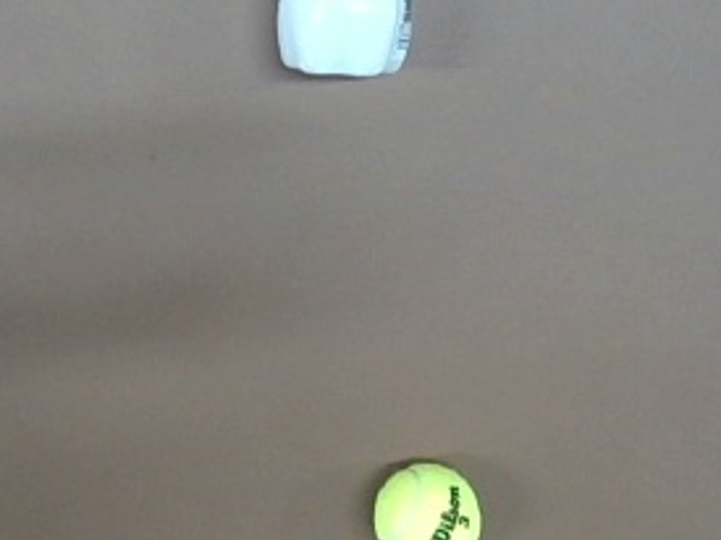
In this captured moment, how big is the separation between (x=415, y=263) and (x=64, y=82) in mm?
242

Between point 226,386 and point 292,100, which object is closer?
point 292,100

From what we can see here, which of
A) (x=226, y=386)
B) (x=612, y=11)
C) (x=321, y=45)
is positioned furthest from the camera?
(x=226, y=386)

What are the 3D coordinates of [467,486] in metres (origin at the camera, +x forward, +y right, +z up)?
(0.654, 0.067, -0.136)

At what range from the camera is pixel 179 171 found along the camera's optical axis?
0.618m

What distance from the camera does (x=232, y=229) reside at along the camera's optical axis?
62.9cm

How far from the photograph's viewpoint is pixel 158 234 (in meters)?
0.628

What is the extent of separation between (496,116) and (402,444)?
22.3 cm

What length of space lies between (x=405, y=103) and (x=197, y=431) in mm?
253

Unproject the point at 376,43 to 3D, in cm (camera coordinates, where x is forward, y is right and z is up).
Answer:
(54.5, 0.8, 12.3)

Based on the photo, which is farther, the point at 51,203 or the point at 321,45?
the point at 51,203

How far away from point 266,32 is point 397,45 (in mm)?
87

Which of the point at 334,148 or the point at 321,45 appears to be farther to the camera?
the point at 334,148

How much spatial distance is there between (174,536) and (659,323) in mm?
350

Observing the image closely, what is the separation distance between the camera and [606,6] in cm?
59.8

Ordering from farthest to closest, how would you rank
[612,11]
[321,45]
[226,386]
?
1. [226,386]
2. [612,11]
3. [321,45]

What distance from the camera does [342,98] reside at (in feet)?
1.998

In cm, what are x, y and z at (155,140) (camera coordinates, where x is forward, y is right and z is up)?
(61.1, -12.5, 7.9)

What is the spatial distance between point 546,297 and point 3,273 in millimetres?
343

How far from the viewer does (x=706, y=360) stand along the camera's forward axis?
2.189 feet

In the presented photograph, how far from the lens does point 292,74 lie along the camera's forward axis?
0.604 metres

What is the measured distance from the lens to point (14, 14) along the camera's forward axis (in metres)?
0.585

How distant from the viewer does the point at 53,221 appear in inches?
24.54
